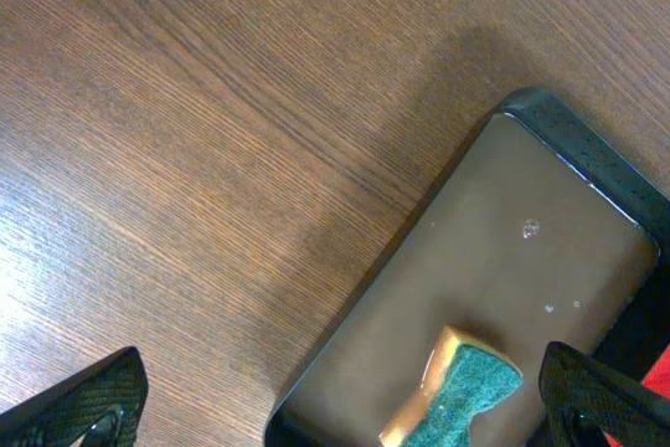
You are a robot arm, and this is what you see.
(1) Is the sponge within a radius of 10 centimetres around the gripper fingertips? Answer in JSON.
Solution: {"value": false}
